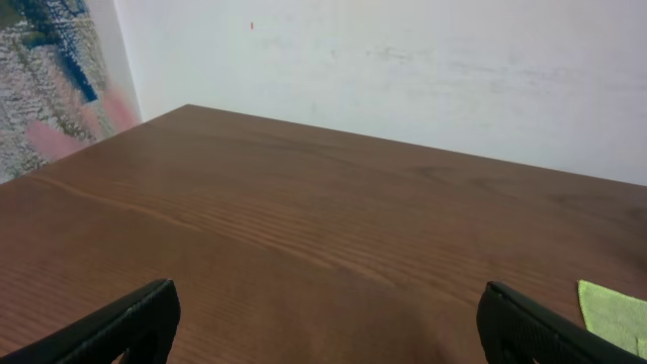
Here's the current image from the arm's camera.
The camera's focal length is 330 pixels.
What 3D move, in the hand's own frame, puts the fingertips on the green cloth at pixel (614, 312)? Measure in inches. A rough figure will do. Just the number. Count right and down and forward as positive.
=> [11, 7, 6]
